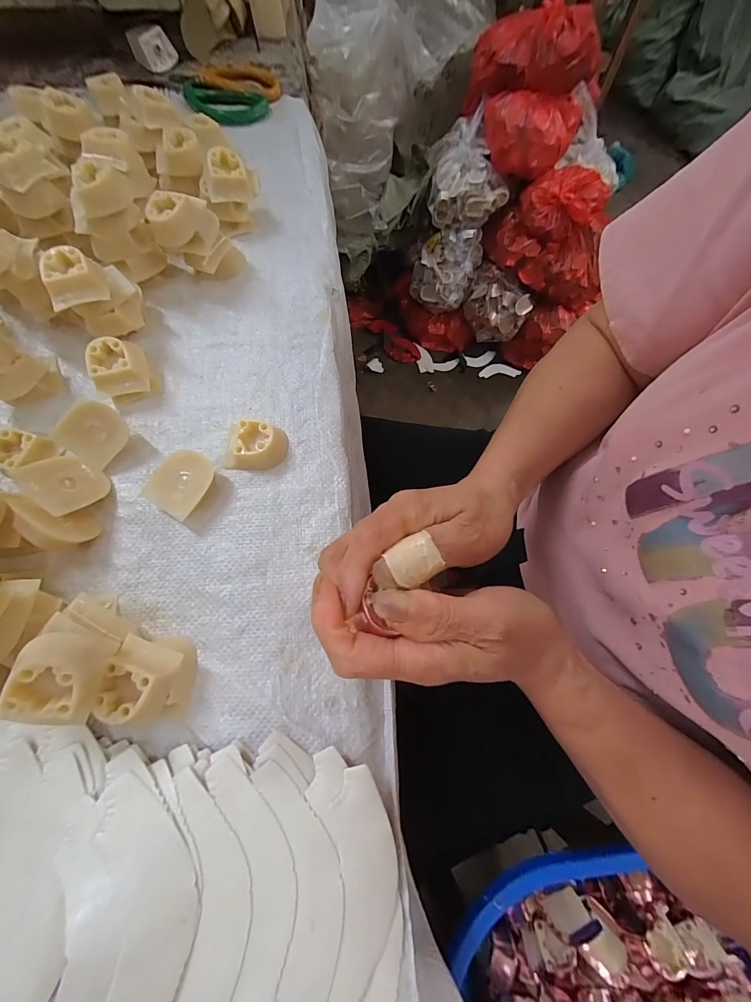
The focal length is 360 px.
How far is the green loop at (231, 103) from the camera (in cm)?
40.5
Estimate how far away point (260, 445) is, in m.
0.266
